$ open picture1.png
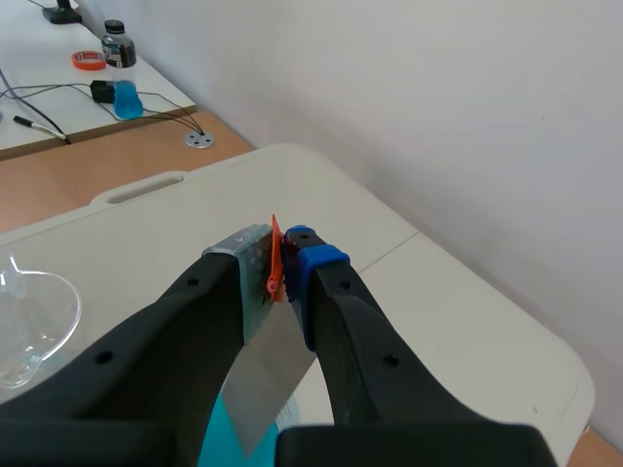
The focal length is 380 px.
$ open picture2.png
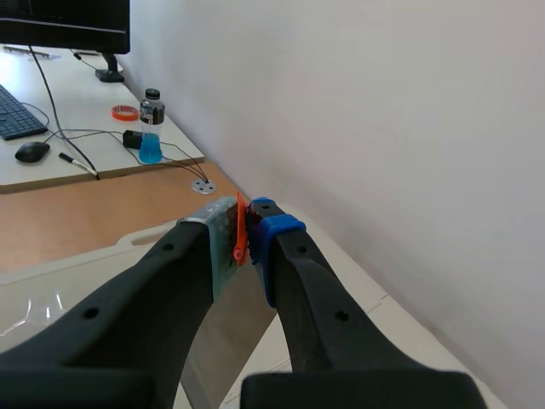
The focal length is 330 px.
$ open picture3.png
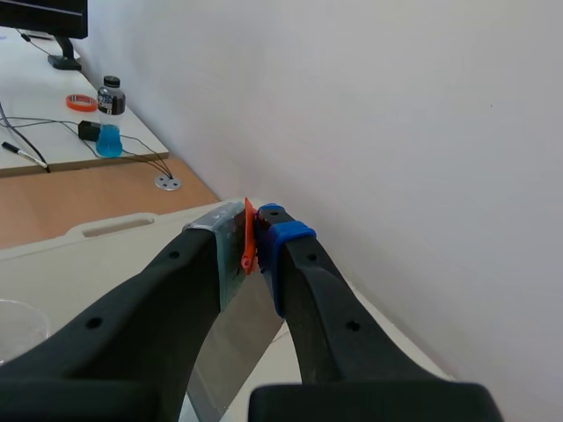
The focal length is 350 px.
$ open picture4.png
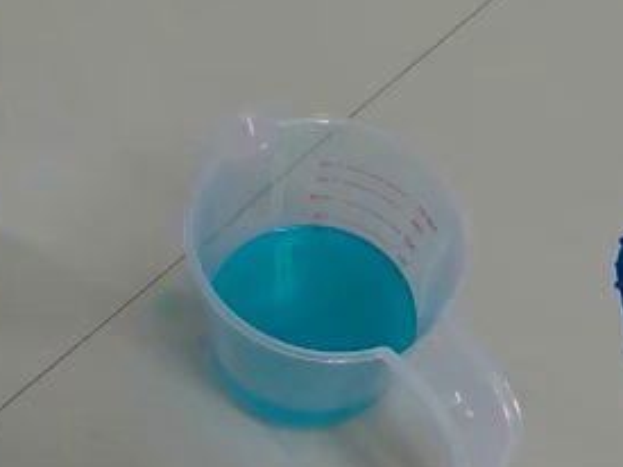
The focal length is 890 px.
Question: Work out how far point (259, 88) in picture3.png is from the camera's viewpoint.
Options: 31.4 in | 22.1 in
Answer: 31.4 in

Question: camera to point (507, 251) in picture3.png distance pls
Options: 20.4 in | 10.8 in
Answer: 20.4 in

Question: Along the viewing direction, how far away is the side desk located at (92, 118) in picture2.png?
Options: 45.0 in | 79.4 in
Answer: 45.0 in

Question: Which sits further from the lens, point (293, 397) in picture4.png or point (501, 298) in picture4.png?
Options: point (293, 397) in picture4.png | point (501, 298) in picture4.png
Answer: point (501, 298) in picture4.png

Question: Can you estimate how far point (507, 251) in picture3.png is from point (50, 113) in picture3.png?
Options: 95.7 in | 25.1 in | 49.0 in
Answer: 49.0 in

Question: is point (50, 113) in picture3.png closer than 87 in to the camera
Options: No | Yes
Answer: Yes

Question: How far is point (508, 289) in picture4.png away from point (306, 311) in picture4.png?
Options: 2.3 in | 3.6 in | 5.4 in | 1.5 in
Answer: 3.6 in

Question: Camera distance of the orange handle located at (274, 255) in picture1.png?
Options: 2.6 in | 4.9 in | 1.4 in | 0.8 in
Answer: 4.9 in

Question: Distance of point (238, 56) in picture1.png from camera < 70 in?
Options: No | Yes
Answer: Yes

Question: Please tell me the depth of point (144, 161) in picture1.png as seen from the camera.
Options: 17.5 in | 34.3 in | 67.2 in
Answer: 34.3 in

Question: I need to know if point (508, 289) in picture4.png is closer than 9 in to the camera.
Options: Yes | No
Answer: No

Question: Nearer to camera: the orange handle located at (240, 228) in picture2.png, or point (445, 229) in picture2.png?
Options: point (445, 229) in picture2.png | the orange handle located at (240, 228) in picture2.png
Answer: the orange handle located at (240, 228) in picture2.png

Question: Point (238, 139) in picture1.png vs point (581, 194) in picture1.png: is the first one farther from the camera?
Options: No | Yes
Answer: Yes

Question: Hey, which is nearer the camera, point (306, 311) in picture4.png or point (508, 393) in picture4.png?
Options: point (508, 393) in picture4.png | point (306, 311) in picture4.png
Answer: point (508, 393) in picture4.png

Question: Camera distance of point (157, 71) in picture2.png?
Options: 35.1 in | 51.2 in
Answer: 51.2 in

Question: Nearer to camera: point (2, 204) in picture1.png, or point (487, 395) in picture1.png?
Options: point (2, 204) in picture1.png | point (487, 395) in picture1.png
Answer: point (487, 395) in picture1.png

